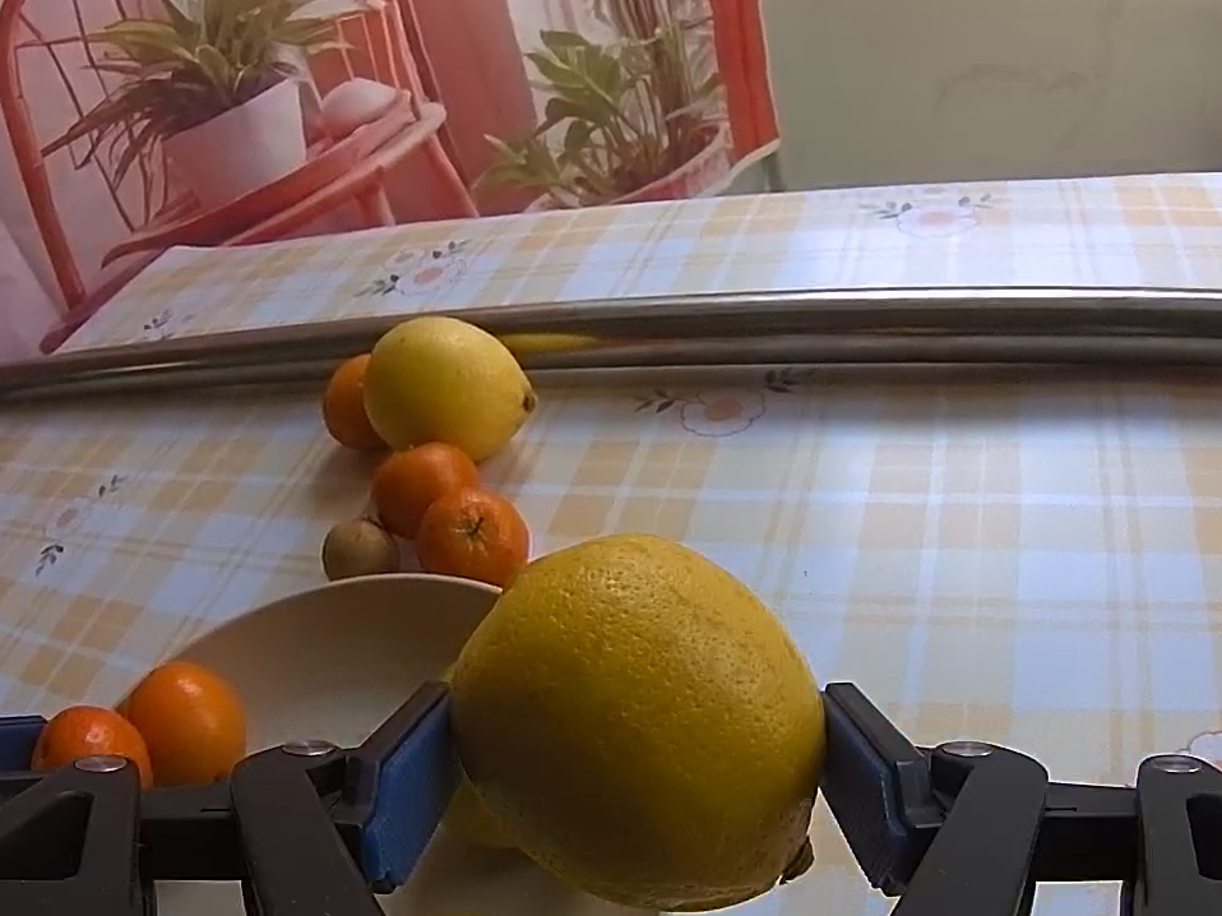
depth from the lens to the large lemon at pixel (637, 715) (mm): 113
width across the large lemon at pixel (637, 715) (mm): 53
